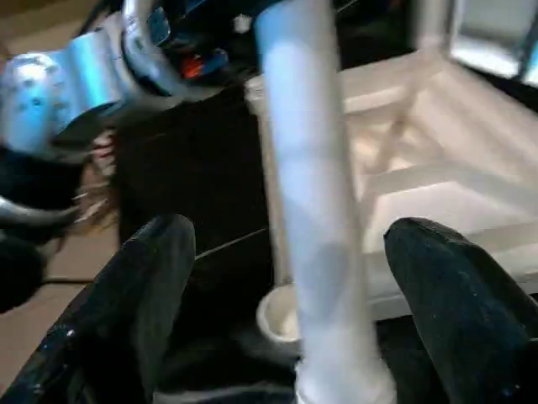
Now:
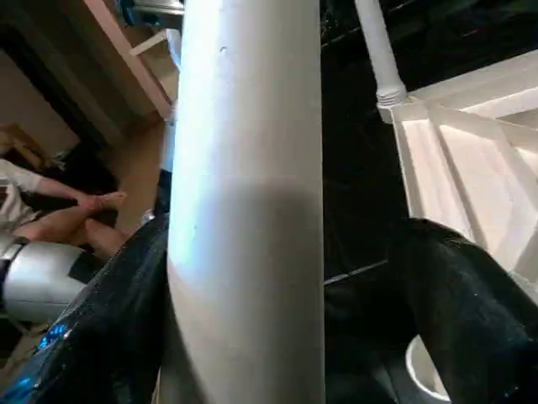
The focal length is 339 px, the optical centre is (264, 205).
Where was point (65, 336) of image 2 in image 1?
on the gripper
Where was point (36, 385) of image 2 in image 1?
on the gripper
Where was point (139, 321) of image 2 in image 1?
on the gripper
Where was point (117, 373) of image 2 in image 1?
on the gripper
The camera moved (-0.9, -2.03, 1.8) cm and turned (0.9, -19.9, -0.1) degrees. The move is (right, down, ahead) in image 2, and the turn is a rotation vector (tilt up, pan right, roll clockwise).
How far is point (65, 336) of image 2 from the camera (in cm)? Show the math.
Match in image 1: it moves with the camera, so can't triangulate
Depth by eye ≈ 5.6 cm
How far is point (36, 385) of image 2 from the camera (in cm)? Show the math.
Match in image 1: it moves with the camera, so can't triangulate
Depth by eye ≈ 5.0 cm
